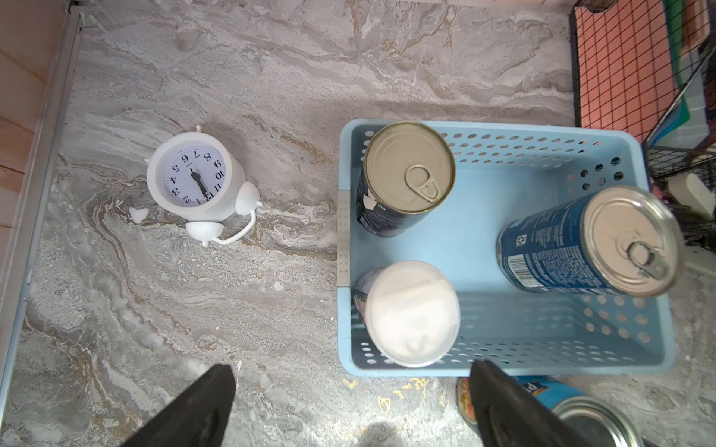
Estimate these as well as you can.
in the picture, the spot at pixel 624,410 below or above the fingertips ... below
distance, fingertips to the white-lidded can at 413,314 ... 3.3 inches
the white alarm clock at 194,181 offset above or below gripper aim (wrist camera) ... 0.3 inches up
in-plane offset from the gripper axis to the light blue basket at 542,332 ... 8.7 inches to the right; 5.7 inches down
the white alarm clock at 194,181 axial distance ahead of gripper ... 7.9 inches
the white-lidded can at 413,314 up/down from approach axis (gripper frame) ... 1.4 inches down
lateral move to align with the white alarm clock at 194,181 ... 6.7 inches to the left
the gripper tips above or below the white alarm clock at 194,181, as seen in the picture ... below
